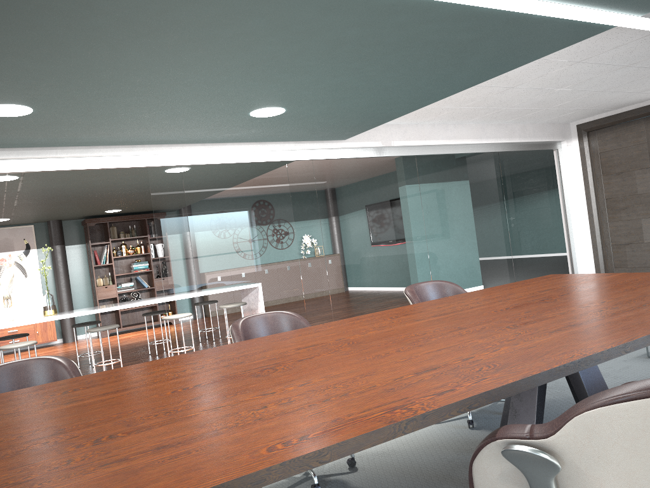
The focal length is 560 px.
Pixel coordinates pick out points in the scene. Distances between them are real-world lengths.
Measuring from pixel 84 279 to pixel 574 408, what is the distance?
978 centimetres

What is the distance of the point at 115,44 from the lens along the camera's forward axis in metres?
2.40

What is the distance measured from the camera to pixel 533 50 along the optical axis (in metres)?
3.28

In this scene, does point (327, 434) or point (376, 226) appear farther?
point (376, 226)

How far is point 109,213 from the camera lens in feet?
30.6

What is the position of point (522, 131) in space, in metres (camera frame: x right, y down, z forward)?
(2.37, -1.34, 6.74)

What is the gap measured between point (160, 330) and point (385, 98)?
6.72 meters

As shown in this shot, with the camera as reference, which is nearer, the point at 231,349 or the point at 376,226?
the point at 231,349

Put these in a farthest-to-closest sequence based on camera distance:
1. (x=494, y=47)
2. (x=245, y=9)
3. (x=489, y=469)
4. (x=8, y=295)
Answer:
(x=8, y=295) > (x=494, y=47) > (x=245, y=9) > (x=489, y=469)

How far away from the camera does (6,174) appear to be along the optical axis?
193 inches

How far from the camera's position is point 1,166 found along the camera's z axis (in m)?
4.03

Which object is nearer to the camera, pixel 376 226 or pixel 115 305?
pixel 376 226

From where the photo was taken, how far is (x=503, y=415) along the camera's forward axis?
2.56 m

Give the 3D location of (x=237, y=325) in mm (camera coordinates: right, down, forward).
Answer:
(-429, 394, 2744)

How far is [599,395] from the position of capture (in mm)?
1033

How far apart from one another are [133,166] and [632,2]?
3541mm

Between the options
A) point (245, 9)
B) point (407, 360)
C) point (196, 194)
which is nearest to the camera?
point (407, 360)

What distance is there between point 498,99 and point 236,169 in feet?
8.24

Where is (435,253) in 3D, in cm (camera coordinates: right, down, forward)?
(118, 10, 605)

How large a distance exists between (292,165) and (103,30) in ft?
10.0

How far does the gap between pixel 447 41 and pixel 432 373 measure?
2053mm

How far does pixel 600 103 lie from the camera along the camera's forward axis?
6152 millimetres

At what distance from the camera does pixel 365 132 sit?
5573mm
